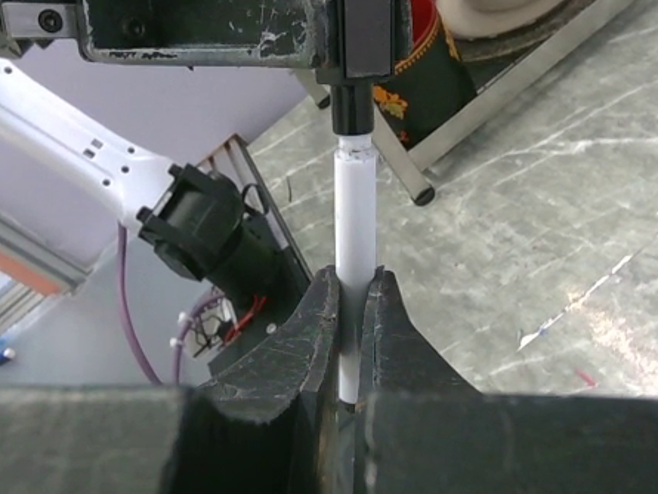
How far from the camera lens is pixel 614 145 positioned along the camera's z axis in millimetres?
457

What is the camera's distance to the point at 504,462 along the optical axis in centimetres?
3.2

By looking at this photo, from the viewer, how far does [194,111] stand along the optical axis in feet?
2.628

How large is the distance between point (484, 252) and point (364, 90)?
382 millimetres

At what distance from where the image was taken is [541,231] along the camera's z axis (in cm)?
45.3

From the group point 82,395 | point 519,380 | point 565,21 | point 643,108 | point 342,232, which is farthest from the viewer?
point 565,21

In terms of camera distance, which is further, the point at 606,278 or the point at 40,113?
the point at 40,113

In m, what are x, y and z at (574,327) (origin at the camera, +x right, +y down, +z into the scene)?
(0.170, 0.056, 0.394)

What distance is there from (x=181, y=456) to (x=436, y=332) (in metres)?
0.437

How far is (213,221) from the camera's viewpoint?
1.691 ft

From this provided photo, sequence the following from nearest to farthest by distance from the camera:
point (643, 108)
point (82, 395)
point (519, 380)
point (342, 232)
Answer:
point (82, 395) → point (342, 232) → point (519, 380) → point (643, 108)

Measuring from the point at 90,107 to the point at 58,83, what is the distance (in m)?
0.046

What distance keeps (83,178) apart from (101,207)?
36.3 centimetres

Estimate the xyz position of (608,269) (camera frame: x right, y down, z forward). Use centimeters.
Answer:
(20.0, 1.7, 40.1)

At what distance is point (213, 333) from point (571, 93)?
16.58 inches

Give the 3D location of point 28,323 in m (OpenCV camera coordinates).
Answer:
(-0.422, 0.106, 0.861)

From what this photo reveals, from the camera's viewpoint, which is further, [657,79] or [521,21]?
[521,21]

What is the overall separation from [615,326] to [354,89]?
33.4 centimetres

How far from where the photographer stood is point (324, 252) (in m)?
0.593

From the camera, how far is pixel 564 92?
1.715ft

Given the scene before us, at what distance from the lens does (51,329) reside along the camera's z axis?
32.21 inches

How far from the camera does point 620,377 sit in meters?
0.358

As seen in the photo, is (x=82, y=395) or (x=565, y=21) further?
(x=565, y=21)
